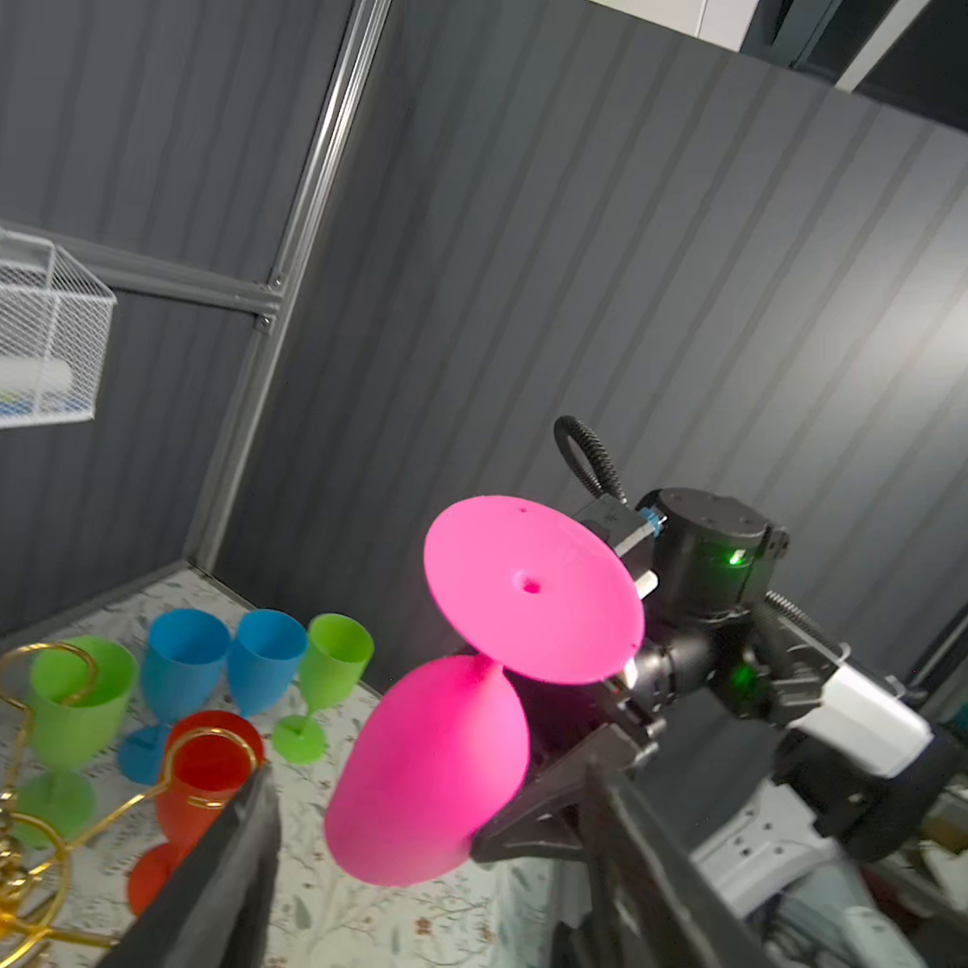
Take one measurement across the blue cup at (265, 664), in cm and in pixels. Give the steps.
Real size ≈ 7.4 cm
Opposite edges: (230, 651), (293, 676)
Apparent size = √((293 - 230)² + (676 - 651)²) = 68 px
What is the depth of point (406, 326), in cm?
80.8
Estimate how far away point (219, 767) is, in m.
0.506
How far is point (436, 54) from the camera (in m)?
0.730
